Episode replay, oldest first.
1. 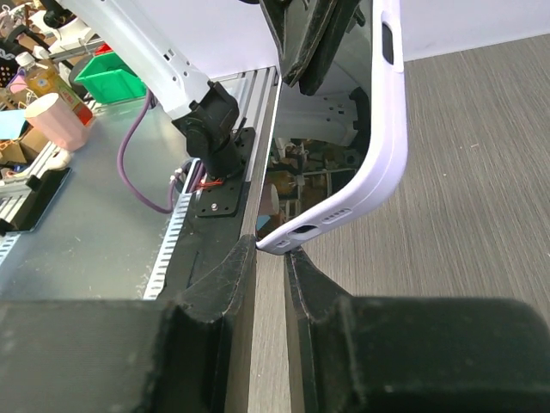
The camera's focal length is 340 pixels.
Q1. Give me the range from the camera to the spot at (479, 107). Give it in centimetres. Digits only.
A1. 50.8

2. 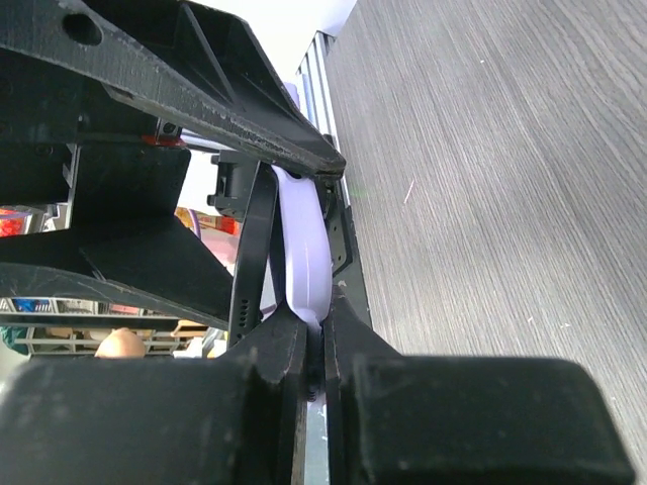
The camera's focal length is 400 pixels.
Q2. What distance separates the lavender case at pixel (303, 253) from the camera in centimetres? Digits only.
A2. 10.1

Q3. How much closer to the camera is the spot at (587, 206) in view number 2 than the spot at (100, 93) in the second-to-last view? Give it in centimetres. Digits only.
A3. 63.5

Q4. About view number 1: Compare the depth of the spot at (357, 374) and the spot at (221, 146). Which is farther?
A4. spot at (221, 146)

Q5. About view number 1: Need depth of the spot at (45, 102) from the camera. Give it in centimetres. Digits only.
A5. 70.2

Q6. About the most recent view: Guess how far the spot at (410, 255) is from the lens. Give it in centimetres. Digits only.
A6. 36.6

